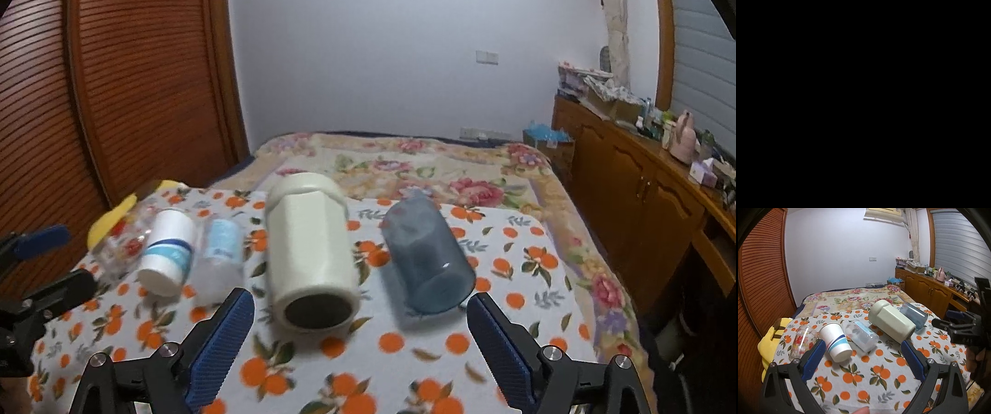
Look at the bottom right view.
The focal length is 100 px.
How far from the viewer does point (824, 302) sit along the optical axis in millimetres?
1060

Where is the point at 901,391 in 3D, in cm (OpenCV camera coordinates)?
(8.1, 17.0, 14.8)

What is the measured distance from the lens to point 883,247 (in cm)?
184.0

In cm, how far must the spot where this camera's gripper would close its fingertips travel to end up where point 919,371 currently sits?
8.5

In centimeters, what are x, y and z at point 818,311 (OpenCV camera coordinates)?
(-43.4, -2.0, 86.0)

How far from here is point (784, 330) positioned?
297mm

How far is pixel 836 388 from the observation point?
158mm

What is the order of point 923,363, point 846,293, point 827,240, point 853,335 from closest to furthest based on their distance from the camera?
1. point 923,363
2. point 853,335
3. point 846,293
4. point 827,240

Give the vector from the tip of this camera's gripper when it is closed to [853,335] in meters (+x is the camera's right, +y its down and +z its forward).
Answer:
(-0.027, 0.023, 0.117)

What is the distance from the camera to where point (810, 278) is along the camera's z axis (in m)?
1.817

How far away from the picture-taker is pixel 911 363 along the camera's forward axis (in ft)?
0.261

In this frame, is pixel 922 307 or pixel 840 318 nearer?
pixel 840 318

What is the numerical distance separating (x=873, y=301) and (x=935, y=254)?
1760 mm

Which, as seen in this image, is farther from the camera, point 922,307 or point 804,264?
point 804,264

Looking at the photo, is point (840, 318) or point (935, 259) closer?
point (840, 318)

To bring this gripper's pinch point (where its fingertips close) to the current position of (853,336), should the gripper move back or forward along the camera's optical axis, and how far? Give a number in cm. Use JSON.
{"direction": "forward", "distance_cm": 11.7}

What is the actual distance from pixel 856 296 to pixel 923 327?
0.981 metres

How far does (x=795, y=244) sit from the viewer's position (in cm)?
127.5

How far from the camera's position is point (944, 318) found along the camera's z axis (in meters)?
1.083

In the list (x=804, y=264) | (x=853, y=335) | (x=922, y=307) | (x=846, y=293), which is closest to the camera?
(x=853, y=335)

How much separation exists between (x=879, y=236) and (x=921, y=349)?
2.340m

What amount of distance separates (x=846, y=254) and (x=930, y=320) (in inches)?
79.28

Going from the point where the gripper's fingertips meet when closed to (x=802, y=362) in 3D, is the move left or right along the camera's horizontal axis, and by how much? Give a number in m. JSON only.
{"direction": "left", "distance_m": 0.054}

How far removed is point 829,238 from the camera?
1.472 m

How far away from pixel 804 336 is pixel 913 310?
0.353 m

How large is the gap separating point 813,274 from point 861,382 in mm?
2192

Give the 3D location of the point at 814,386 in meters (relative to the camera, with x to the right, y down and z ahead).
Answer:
(-0.112, 0.166, 0.153)
